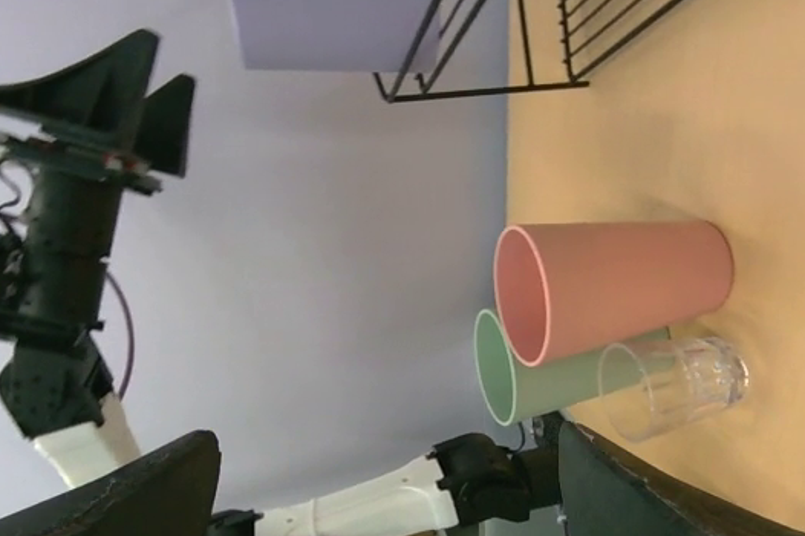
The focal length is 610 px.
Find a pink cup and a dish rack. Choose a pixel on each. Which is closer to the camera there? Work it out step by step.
Pink cup: at (580, 288), depth: about 32.9 cm
Dish rack: at (600, 17), depth: about 44.7 cm
Comparison: 32.9 < 44.7
Closer: pink cup
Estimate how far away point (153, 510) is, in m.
0.11
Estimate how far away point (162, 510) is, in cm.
11.4
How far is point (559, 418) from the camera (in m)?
0.67
